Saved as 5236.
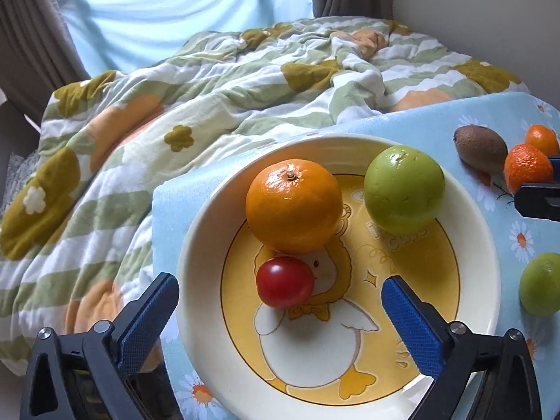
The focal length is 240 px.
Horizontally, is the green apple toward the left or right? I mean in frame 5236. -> Right.
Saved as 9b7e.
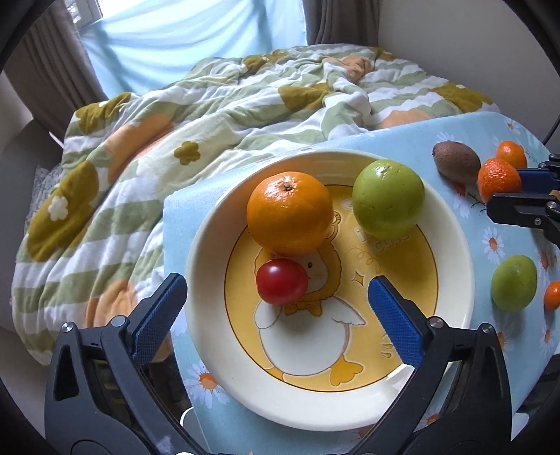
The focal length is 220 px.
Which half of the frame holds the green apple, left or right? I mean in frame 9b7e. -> Right.
